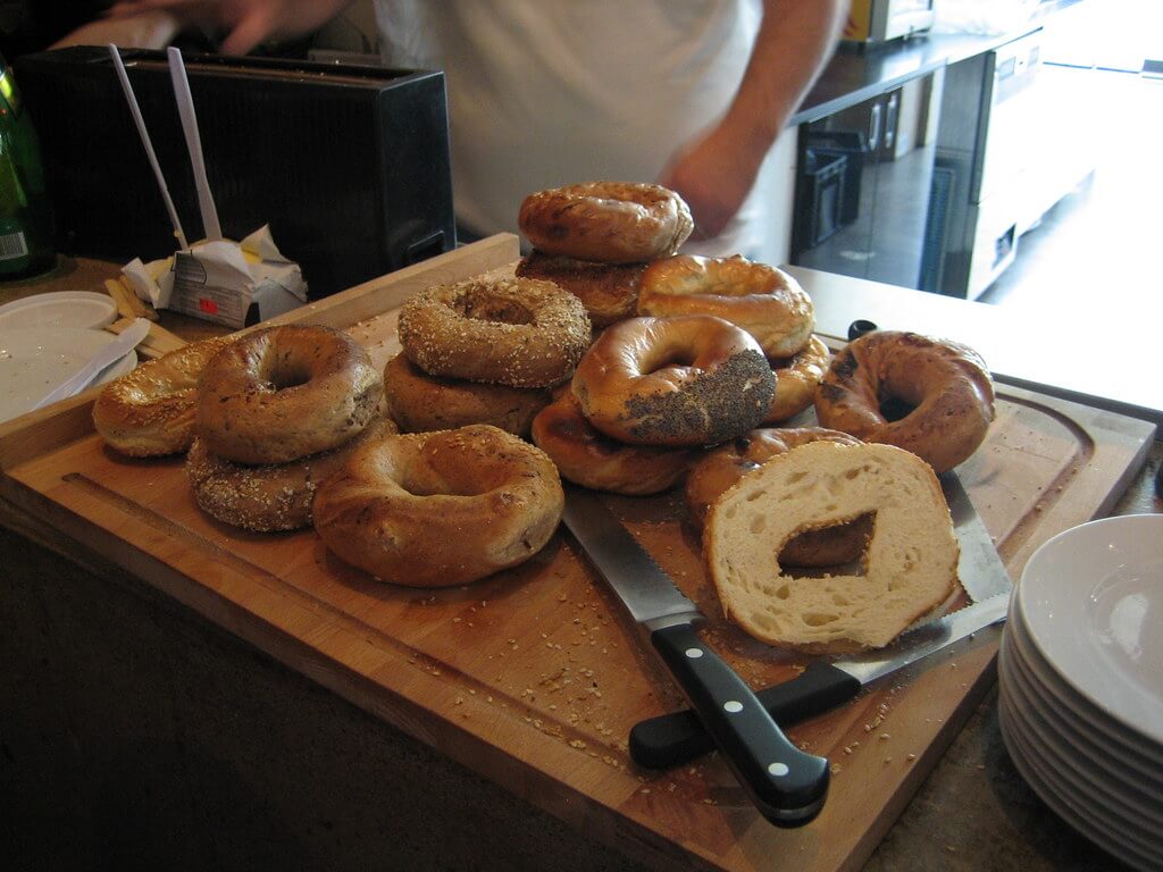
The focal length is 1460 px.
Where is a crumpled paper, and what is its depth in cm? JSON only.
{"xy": [224, 281], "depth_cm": 95.1}
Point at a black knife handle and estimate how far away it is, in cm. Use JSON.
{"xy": [775, 697], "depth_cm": 57.8}
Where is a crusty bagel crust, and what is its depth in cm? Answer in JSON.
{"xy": [440, 505], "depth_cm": 66.7}
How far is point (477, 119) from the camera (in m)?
1.215
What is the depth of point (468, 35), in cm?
119.0
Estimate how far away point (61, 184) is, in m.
1.105
